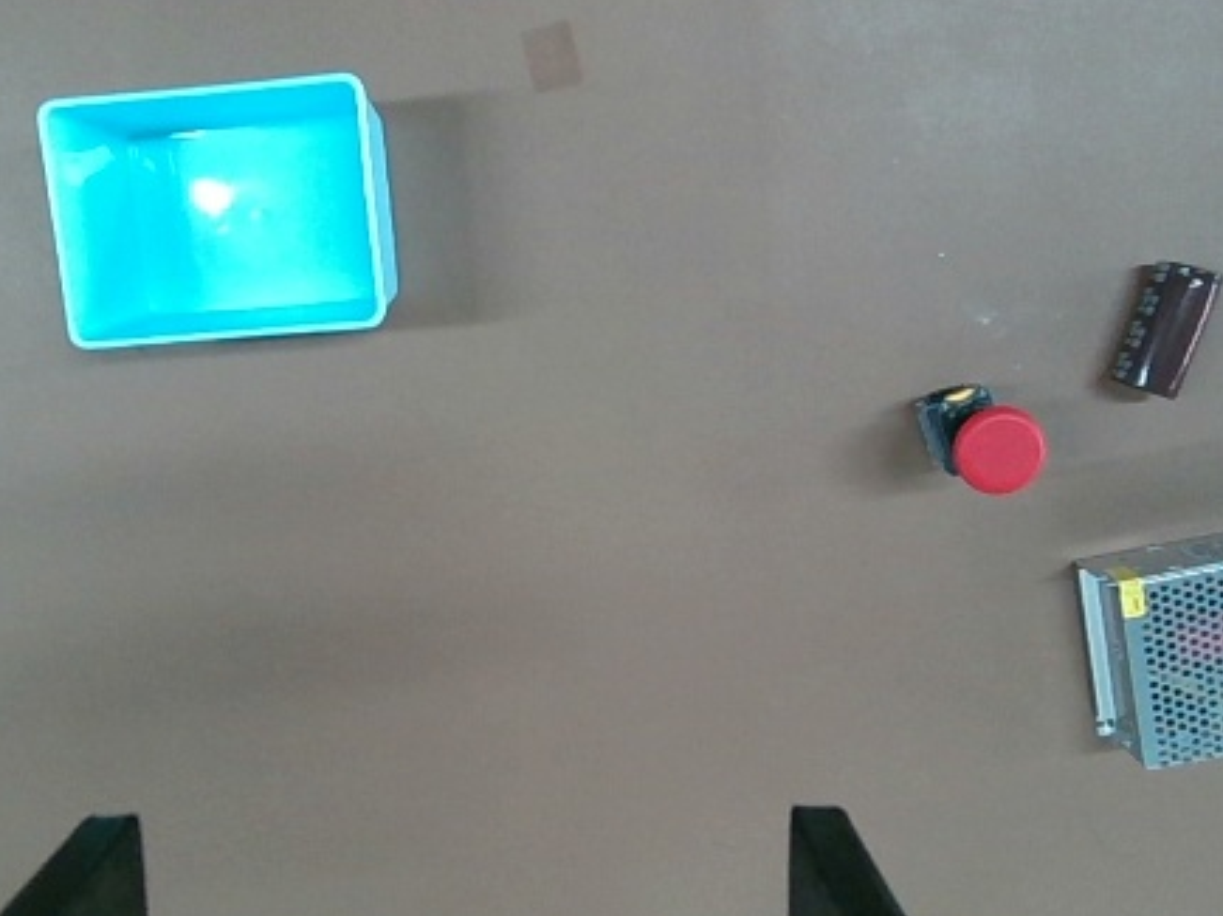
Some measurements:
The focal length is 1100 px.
[request] Say the depth of the red button. Reply in plain English.
[reply] From the lens, the red button is about 18.5 inches away.
[request] The red button: how wide? Reply in plain English.
[reply] To grasp the red button, the gripper must open about 1.5 inches.
